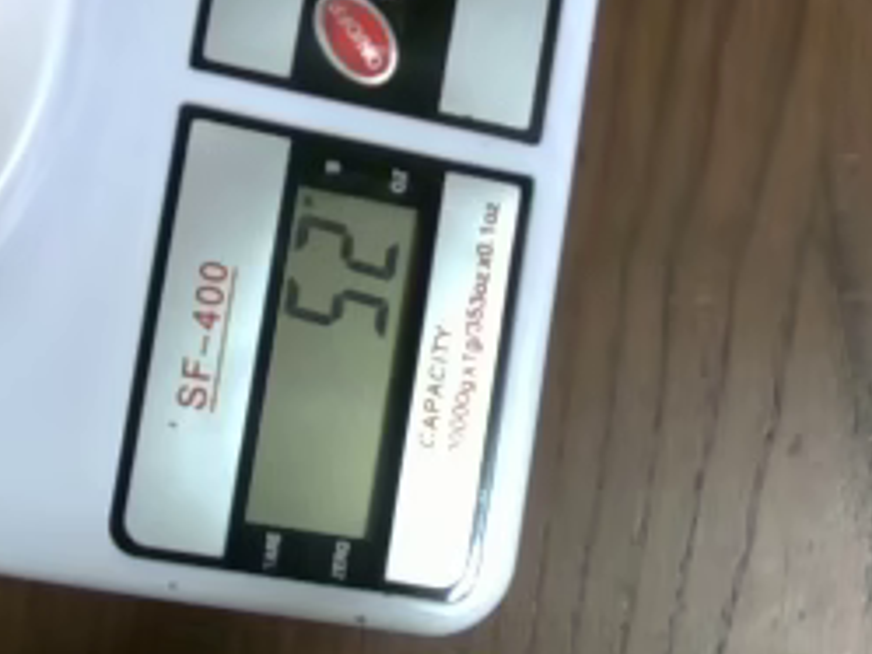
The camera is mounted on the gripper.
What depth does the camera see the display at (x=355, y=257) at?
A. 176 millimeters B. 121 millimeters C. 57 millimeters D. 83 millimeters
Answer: A
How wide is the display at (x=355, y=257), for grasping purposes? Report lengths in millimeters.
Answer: 19 millimeters
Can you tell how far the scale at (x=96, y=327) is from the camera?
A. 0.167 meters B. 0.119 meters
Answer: A
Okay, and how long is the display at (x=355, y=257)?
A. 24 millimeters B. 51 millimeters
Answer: B
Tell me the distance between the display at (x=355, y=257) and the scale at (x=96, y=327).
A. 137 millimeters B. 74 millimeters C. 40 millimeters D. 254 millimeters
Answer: C
